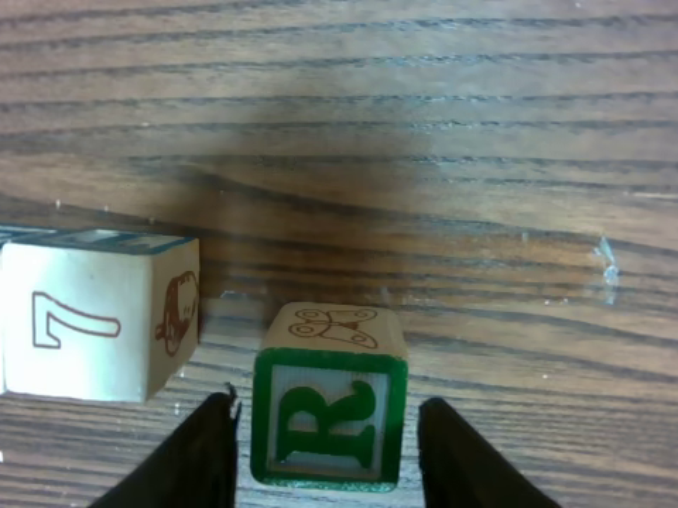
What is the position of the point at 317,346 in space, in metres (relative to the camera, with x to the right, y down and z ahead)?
(-0.004, 0.017, 0.083)

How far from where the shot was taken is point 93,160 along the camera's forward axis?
113 millimetres

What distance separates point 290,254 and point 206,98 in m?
0.043

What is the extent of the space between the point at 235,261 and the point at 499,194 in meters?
0.067

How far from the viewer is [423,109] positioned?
10.8 centimetres

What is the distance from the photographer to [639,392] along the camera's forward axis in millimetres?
118

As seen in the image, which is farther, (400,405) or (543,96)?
(543,96)

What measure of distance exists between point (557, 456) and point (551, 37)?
10.6 cm

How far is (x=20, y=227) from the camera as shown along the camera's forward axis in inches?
4.44

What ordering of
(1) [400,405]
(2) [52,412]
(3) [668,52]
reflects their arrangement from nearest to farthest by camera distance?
(1) [400,405] < (3) [668,52] < (2) [52,412]

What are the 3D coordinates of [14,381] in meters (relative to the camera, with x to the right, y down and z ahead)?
(-0.064, 0.025, 0.090)

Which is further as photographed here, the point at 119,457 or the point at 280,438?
the point at 119,457

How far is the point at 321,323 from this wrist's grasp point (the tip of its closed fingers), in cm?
2.0

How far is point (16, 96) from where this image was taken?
0.363 feet

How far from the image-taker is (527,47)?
0.344 ft

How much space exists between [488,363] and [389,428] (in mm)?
48

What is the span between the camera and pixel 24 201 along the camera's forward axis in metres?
0.115

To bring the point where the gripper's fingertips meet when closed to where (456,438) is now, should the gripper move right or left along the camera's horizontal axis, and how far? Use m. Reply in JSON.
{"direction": "right", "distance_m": 0.019}

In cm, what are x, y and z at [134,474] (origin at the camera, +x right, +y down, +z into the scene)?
(-2.7, 3.0, 6.1)

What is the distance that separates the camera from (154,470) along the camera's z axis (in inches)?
2.43

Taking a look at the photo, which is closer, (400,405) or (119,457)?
(400,405)

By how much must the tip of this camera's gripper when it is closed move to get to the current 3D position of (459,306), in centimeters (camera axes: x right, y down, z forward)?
(3.1, -2.1, 2.1)

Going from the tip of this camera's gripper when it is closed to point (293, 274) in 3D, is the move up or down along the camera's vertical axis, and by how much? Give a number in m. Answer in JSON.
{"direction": "up", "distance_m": 0.029}

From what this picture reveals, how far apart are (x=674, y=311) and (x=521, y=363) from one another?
40mm

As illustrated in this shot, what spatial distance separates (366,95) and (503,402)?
0.281 feet

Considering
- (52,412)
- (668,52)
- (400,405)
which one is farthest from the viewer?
(52,412)

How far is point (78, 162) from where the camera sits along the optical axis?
11.3 centimetres
